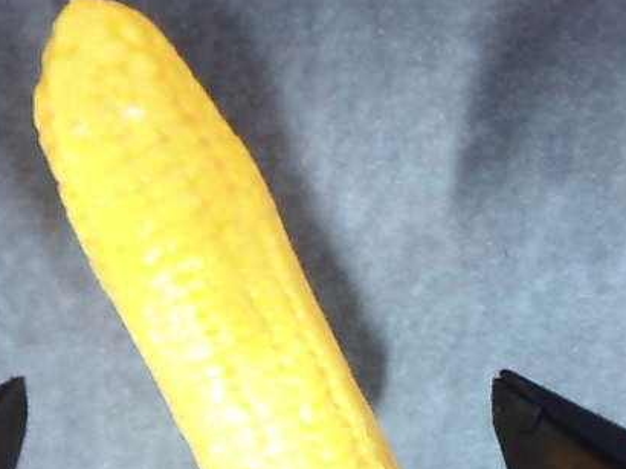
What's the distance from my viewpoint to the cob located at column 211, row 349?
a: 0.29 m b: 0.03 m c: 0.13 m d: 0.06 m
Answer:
c
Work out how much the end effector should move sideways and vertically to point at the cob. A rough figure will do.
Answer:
0.01 m to the left and 0.01 m up.
